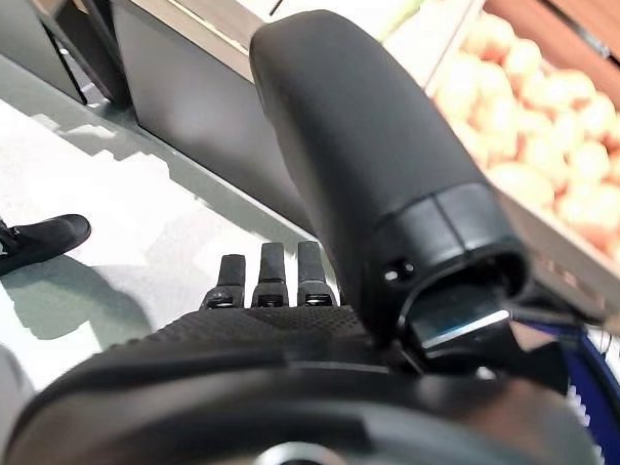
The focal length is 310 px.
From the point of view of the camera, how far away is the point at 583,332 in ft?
1.641

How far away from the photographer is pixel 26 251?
49.6 centimetres

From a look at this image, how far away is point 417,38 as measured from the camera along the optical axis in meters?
0.439

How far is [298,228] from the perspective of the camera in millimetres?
752

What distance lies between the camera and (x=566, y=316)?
0.511 meters

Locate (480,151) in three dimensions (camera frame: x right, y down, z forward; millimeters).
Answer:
(191, -91, 351)

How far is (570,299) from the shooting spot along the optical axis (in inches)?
18.46

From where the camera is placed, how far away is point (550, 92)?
1.447 ft

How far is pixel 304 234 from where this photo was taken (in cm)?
75.3

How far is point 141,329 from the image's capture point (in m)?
0.540

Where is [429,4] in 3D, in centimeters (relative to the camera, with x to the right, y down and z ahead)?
(17.9, -34.1, 45.7)

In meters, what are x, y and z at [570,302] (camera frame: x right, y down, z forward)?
(0.389, 0.105, 0.475)
